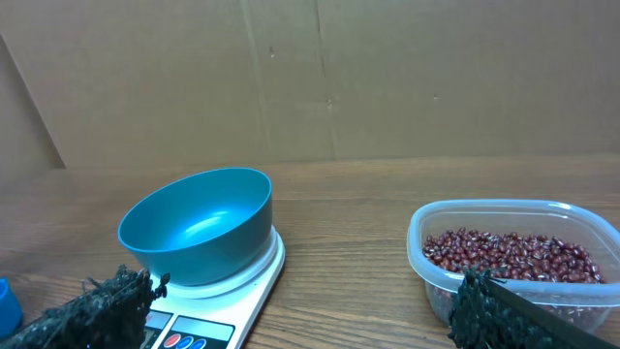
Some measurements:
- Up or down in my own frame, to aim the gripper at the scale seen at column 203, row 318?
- Down
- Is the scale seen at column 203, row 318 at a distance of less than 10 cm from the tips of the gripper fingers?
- No
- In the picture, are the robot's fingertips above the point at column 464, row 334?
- Yes
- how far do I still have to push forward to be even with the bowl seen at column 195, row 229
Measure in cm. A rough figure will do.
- Approximately 27 cm
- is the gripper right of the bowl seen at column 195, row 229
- Yes
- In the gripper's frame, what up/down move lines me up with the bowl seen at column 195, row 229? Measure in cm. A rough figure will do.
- Down 17 cm
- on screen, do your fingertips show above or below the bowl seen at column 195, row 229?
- Below
